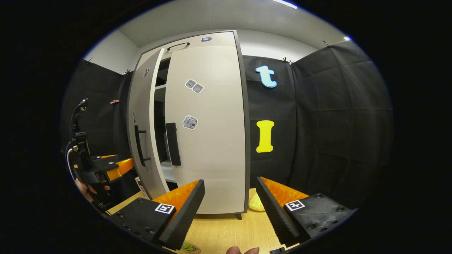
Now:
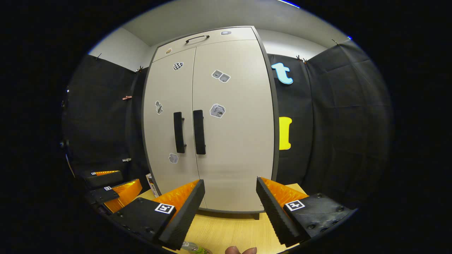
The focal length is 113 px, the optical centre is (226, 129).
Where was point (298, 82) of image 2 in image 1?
[282, 84]
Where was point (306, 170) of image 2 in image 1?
[290, 171]
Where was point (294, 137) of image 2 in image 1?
[277, 140]
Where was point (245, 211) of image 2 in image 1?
[227, 212]
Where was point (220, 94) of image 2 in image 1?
[194, 105]
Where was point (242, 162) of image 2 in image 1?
[215, 168]
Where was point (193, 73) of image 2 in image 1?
[170, 83]
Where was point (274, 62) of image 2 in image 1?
[259, 65]
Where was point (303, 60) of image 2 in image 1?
[290, 63]
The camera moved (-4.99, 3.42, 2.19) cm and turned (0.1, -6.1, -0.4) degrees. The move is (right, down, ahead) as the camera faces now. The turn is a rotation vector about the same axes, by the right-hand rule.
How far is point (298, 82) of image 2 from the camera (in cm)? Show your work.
Match in image 1: (282, 84)
Lens distortion: too large to triangulate
Depth by eye ≈ 87.2 cm
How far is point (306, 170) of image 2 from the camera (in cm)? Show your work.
Match in image 1: (290, 171)
Lens distortion: too large to triangulate
Depth by eye ≈ 87.4 cm
